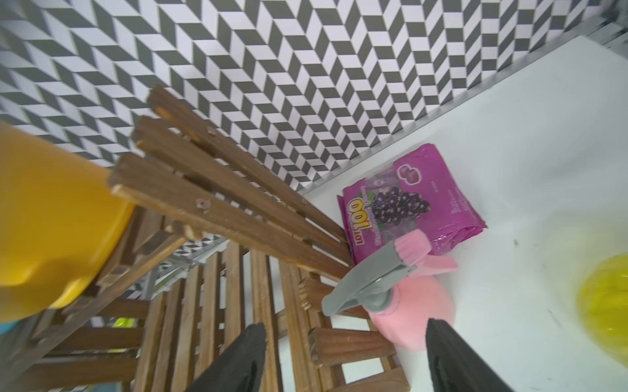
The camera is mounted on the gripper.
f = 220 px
(1) Is the purple packet at pixel column 408, row 203 or is the pink spray bottle at pixel column 418, row 315 the farther one from the camera?
Solution: the purple packet
(2) Find the distance between the point at column 126, row 124 and the camera. Give it in inches.
Solution: around 13.2 inches
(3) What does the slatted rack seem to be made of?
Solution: Wood
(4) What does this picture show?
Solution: A pink spray bottle with a grey and pink top sits among a slatted rack, a flat packet and some yellow objects on a white surface, with a checkered pattern behind.
(5) does the point at column 402, row 72 exceed 20 inches in distance from the camera
Answer yes or no.
Solution: no
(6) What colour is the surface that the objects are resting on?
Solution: White
